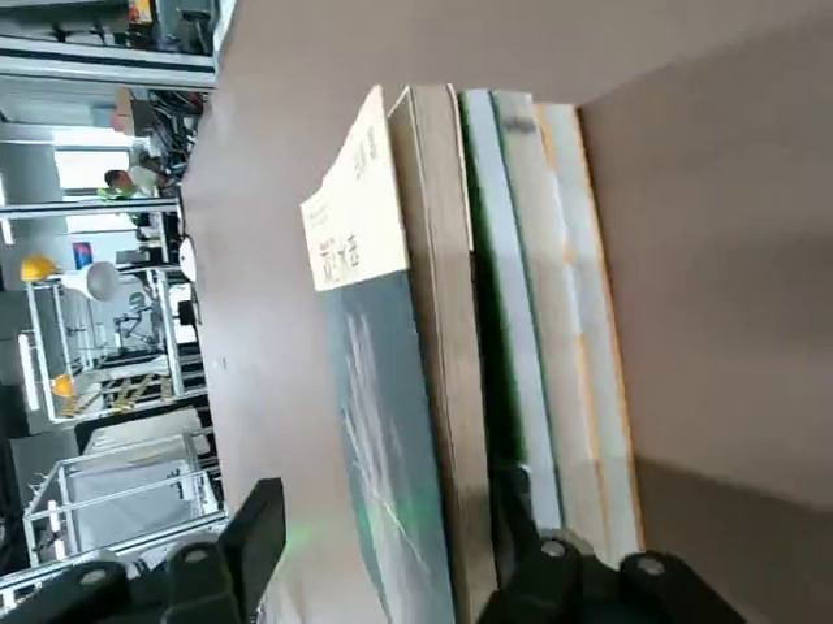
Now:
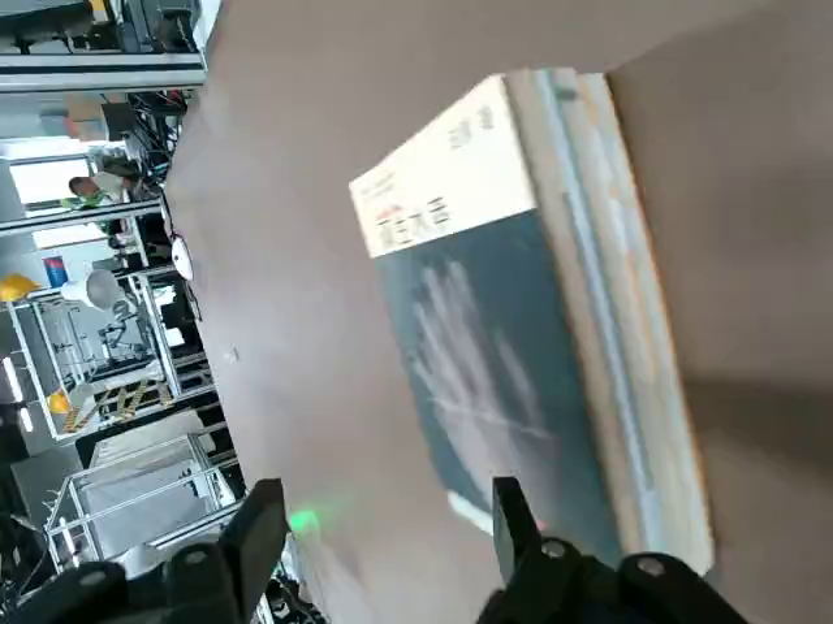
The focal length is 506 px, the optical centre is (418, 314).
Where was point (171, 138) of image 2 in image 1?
[189, 139]
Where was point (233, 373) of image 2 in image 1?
[222, 382]
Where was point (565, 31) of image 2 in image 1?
[536, 50]
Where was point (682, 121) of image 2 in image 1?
[661, 173]
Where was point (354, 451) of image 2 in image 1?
[311, 490]
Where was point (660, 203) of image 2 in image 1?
[627, 275]
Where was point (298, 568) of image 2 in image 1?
hidden
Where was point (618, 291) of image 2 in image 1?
[559, 384]
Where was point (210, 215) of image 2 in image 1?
[214, 219]
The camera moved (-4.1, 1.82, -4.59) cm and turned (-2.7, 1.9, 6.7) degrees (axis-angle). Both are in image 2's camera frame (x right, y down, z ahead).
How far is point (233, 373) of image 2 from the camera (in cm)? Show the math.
In image 1: (222, 382)
Lens distortion: small
With the camera's turn undone = (222, 382) rotated by (2.7, -1.9, -6.7) degrees = (212, 382)
Shift in x = 212 - 233 = -21 px
Pixels from centre = 212 - 418 = -206 px
Depth = (focal length · move right - pixels from centre · move ahead) / shift = (506 · (-4.1) - (-206) · (-4.59)) / (-21) = (-2074.6 - 945.54) / (-21) = -3020.14 / (-21) = 143.8 cm
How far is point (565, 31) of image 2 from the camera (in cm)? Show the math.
In image 1: (536, 50)
Lens distortion: small
With the camera's turn undone = (536, 50) rotated by (2.7, -1.9, -6.7) degrees = (488, 9)
Shift in x = 488 - 565 = -77 px
Pixels from centre = 488 - 418 = 70 px
Depth = (focal length · move right - pixels from centre · move ahead) / shift = (506 · (-4.1) - 70 · (-4.59)) / (-77) = (-2074.6 - (-321.3)) / (-77) = -1753.3 / (-77) = 22.8 cm
